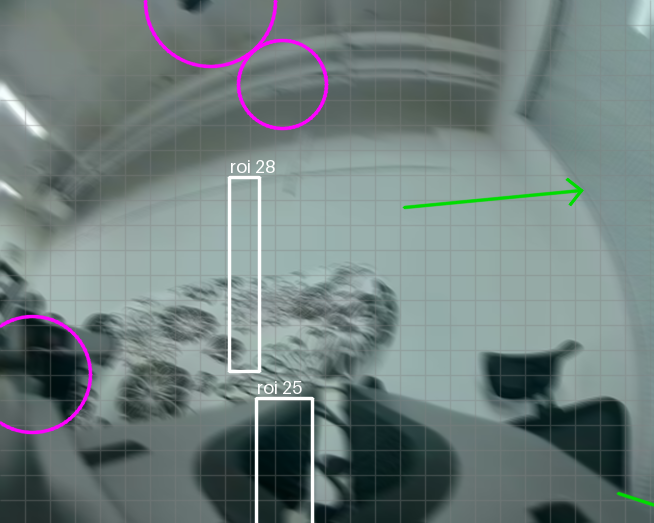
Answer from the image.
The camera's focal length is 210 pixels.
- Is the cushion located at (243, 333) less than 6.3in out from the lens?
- No
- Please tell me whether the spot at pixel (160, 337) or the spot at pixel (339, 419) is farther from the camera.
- The spot at pixel (160, 337)
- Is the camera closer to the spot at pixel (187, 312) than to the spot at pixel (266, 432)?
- No
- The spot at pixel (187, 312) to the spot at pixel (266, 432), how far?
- Roughly 9.8in
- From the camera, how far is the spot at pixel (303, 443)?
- Roughly 2.9in
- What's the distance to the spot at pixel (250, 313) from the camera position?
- Roughly 9.3in
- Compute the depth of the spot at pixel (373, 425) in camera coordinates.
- Roughly 2.7in
